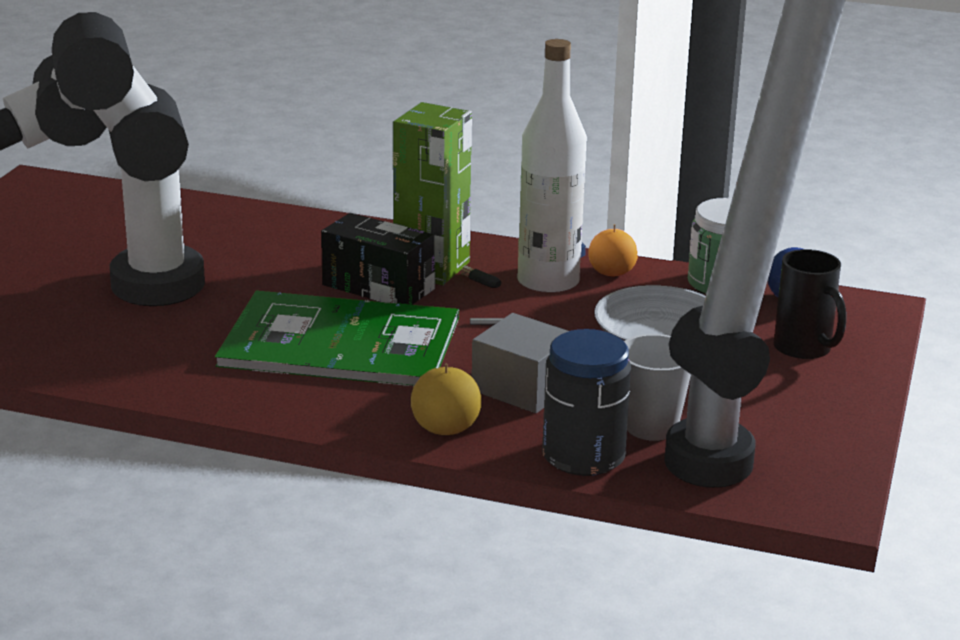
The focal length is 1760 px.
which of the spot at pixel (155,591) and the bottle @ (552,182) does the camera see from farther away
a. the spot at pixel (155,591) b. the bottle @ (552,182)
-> a.
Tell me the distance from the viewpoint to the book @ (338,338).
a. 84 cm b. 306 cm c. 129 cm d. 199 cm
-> d.
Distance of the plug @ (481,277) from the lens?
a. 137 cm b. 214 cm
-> b.
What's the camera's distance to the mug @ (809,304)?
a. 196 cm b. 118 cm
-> a.
